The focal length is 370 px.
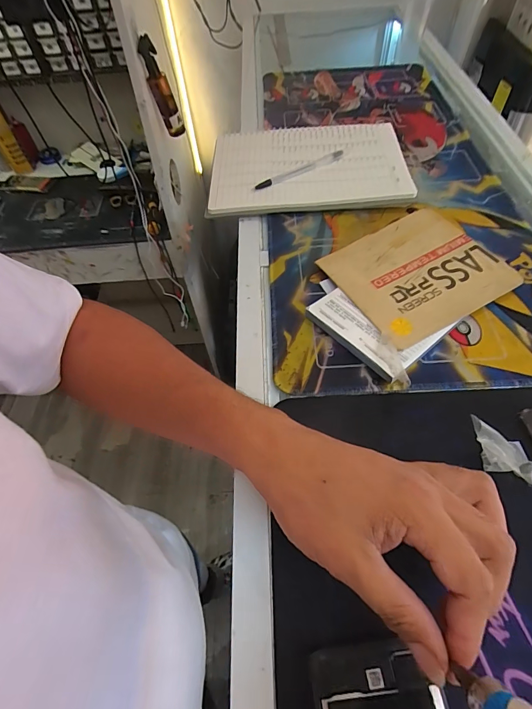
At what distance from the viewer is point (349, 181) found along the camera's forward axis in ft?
1.576

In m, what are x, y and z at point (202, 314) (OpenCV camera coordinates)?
(-0.197, -0.122, 1.134)

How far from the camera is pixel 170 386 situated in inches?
10.71

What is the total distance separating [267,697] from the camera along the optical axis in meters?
0.214

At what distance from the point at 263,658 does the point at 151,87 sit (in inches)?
37.62

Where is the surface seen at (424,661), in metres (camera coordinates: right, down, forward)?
(0.078, 0.152, 0.182)

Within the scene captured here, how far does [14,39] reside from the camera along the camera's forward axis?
914 mm

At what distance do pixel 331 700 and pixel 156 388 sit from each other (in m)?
0.217

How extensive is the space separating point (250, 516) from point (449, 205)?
431 mm

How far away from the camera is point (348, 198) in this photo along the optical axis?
18.15 inches

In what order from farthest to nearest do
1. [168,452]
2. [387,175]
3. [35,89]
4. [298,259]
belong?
[168,452], [35,89], [387,175], [298,259]

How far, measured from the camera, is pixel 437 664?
179 mm

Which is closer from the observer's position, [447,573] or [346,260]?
[447,573]

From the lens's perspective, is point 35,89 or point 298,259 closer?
point 298,259

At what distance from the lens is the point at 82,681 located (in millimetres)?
186

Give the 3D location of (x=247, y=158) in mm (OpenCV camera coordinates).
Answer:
(-26, -286, 536)

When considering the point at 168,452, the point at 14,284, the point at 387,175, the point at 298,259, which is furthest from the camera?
the point at 168,452

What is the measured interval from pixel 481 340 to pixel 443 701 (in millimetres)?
268

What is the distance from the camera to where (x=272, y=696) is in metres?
0.214

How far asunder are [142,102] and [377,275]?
0.656 m

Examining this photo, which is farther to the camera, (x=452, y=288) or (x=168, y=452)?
(x=168, y=452)

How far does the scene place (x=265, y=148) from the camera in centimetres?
55.7
